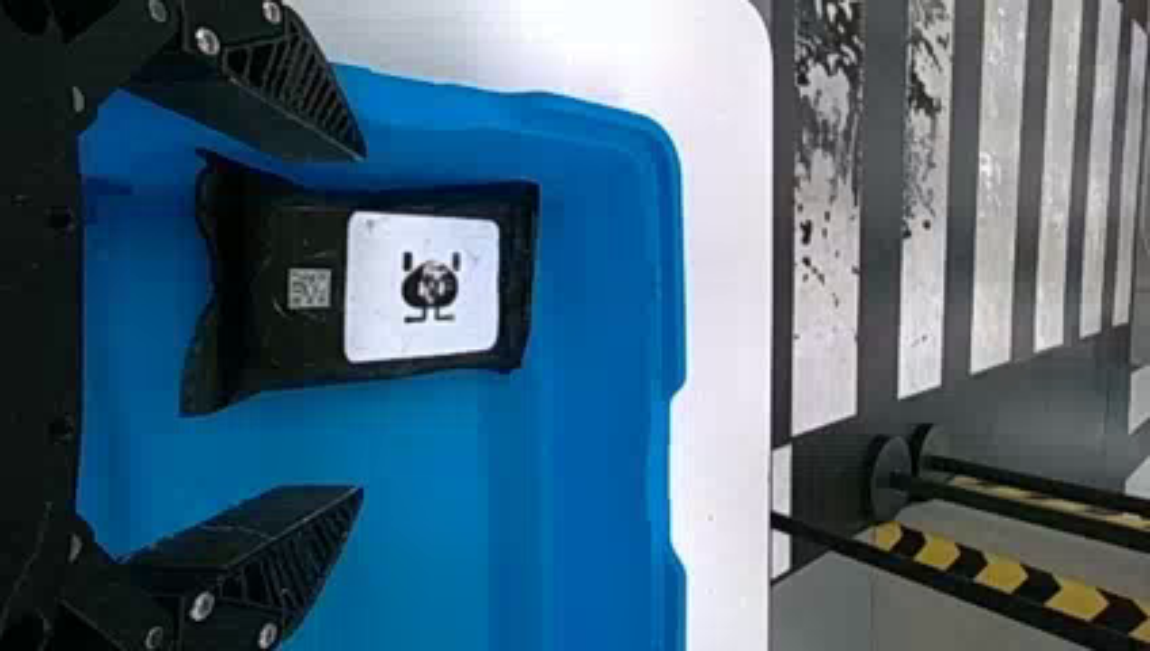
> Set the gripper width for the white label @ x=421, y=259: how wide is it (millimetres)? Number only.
62
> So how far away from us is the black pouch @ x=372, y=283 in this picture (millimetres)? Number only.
220
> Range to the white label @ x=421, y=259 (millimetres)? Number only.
231
